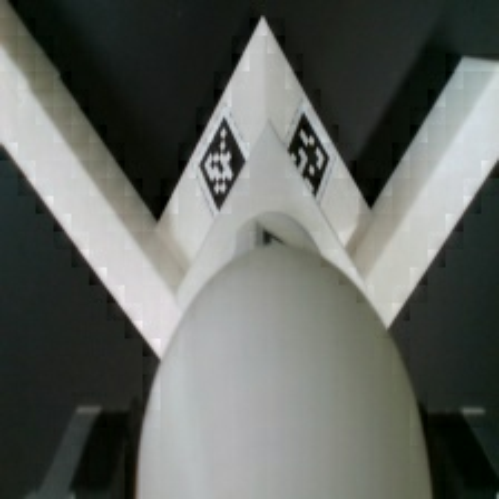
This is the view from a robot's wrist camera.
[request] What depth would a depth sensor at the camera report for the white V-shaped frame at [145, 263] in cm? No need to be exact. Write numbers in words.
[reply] seventeen centimetres
